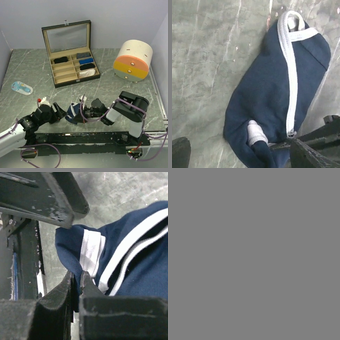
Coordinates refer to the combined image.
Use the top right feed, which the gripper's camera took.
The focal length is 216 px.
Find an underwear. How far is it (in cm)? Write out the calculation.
Pixel: (271, 94)
Opposite edges: (247, 166), (303, 20)
Size in pixels = √((303 - 247)² + (166 - 20)²) = 156 px
Actual size ≈ 13.7 cm
Distance from the camera = focal length · actual size / size in pixels = 216 · 13.7 / 156 = 19.0 cm
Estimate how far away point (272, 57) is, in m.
0.17
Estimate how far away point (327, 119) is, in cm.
24.6
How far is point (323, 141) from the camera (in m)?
0.19
